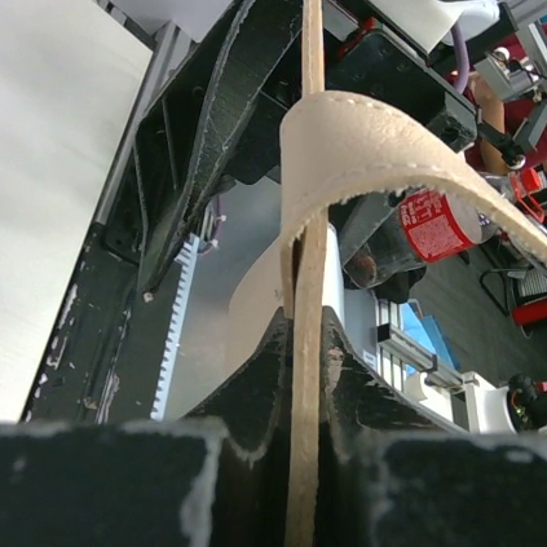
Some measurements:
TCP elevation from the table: 382 mm
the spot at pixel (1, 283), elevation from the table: 0 mm
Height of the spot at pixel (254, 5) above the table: 387 mm
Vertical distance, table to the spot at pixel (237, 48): 374 mm
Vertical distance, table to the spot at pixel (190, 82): 338 mm
